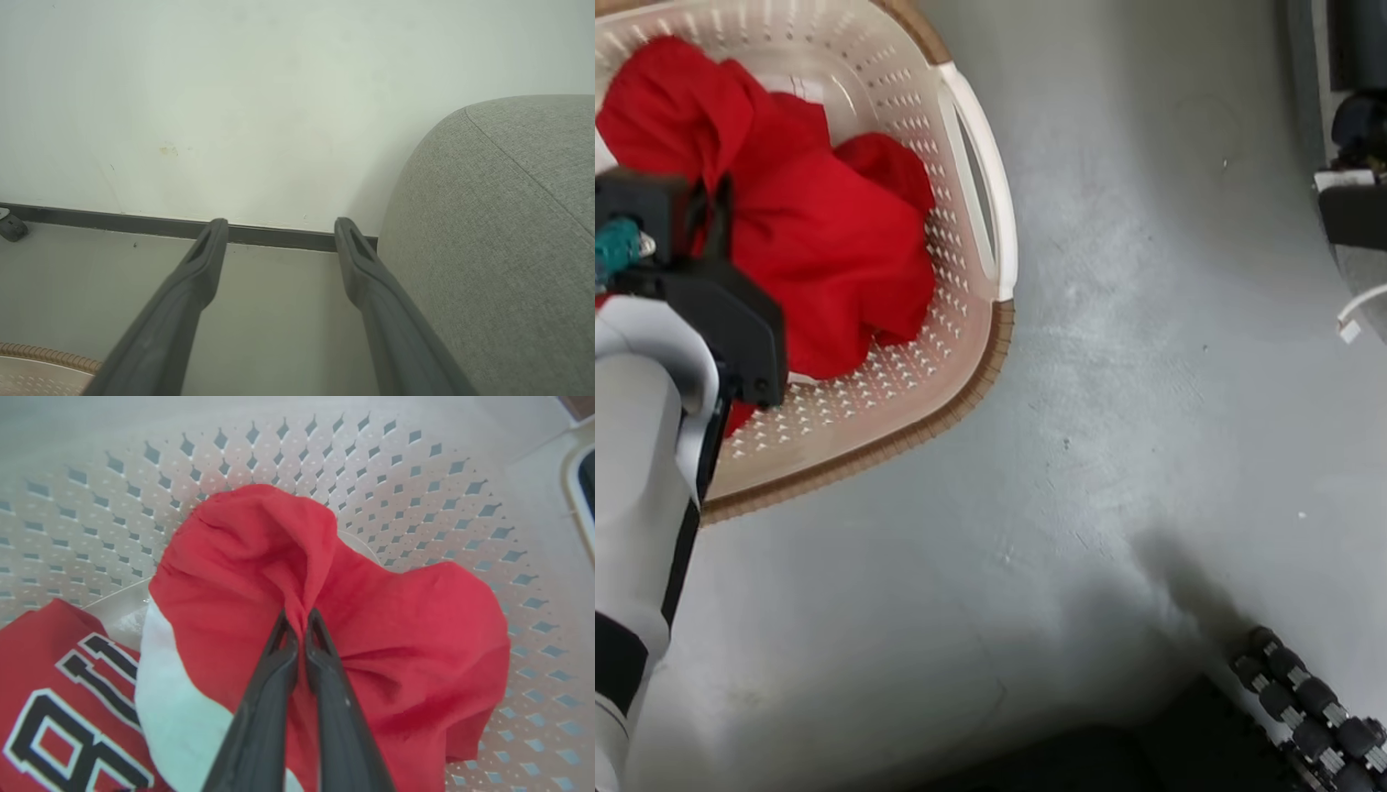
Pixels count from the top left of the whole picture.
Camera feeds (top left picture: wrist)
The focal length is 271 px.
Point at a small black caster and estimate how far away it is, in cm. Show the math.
Pixel: (11, 227)
Opposite edges: (4, 218), (19, 239)
Size in the image = sqrt((19 - 4)^2 + (239 - 218)^2) = 26 px
True size: about 5.4 cm
Distance = focal length * true size / size in the image = 271 * 5.4 / 26 = 56.3 cm
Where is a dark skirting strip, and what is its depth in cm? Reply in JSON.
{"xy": [104, 221], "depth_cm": 57.0}
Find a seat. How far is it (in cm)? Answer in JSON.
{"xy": [516, 246], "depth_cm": 14.4}
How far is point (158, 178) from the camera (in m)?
0.479
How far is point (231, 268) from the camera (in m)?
0.499
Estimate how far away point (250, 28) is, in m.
0.310
